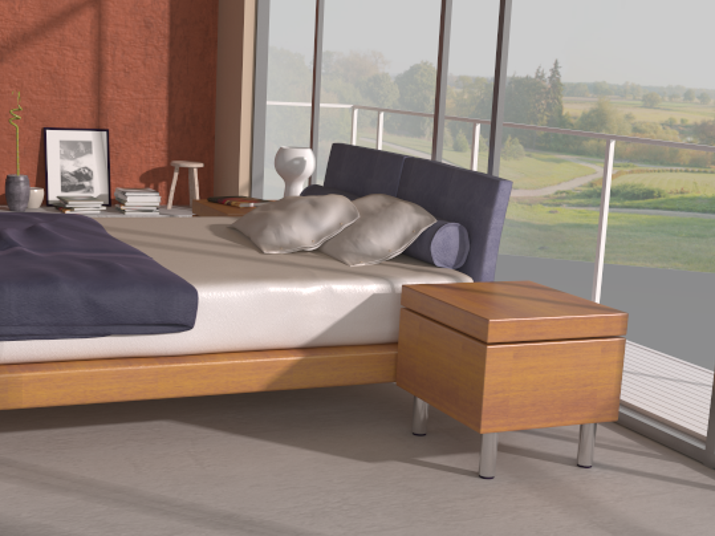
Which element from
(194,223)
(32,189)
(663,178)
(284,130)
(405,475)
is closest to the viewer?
(405,475)

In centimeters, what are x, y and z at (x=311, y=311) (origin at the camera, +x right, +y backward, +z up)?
(-17, -432, -16)

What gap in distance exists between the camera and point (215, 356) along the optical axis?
13.7ft

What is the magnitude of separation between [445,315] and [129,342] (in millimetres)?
1092

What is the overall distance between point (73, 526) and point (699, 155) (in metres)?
22.1

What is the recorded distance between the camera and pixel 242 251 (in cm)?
491

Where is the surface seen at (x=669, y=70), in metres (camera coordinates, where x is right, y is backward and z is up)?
(6.27, -23.75, 3.95)

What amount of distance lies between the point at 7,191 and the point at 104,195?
77 centimetres

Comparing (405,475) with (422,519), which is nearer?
(422,519)

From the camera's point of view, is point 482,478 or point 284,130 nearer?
point 482,478

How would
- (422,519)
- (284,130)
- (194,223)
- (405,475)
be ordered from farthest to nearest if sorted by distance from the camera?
(284,130) > (194,223) > (405,475) > (422,519)

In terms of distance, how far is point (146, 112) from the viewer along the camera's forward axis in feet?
28.4

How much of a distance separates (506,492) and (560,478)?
0.88ft

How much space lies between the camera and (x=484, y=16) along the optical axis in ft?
80.5

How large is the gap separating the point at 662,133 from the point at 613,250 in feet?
8.46

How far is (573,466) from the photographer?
414 cm

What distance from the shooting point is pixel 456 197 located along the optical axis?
16.2 ft

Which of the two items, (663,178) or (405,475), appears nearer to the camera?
(405,475)

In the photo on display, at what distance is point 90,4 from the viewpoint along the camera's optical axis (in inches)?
330

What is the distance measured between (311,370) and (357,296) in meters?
0.33

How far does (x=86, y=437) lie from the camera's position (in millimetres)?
4184

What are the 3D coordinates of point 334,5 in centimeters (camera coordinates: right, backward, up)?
(-48, -2531, 557)

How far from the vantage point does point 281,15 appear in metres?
25.6
